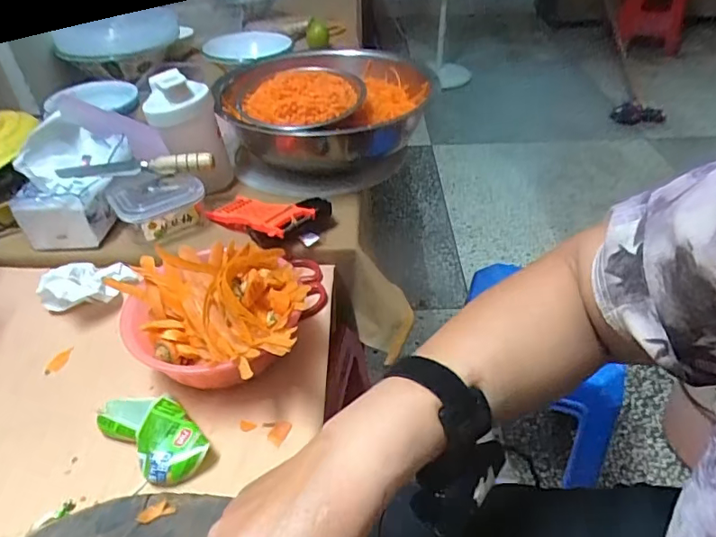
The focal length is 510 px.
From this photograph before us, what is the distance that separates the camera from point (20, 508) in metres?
0.429

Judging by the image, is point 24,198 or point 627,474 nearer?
point 24,198

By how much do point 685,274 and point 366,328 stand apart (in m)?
0.485

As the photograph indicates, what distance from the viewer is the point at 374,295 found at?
0.674 meters

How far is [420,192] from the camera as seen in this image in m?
2.391

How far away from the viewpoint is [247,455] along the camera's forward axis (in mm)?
463

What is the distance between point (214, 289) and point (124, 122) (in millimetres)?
369

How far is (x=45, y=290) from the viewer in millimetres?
562

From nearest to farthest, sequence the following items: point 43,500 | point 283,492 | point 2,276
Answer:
point 283,492 → point 43,500 → point 2,276

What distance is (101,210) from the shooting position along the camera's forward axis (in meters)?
0.668

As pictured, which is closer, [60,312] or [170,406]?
[170,406]

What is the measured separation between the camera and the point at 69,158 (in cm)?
68.1

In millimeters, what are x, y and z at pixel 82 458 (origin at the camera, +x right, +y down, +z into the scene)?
(-250, 172, 467)

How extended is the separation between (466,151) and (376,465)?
2673 millimetres

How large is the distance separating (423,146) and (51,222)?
228.4cm

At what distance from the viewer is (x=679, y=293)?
0.259m

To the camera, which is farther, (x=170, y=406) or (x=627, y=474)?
(x=627, y=474)

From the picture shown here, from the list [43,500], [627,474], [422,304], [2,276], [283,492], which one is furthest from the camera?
[422,304]

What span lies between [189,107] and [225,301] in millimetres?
316

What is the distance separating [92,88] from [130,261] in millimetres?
341

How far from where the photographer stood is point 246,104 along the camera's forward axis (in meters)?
0.709

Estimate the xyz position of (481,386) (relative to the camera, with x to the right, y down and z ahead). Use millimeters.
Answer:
(75, 72, 312)

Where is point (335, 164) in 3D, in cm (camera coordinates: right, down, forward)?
(-3.4, -15.9, 78.5)
